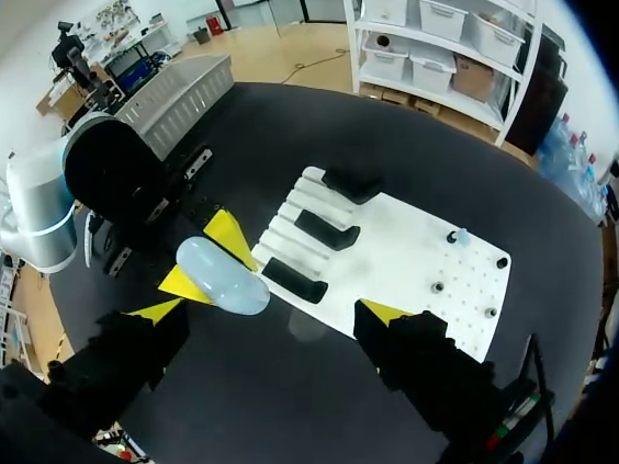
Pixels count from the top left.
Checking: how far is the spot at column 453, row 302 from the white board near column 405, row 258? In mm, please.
74
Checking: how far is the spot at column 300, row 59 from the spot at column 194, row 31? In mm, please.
2888
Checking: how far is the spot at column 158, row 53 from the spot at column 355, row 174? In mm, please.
4472
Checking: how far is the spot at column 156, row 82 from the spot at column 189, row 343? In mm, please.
621
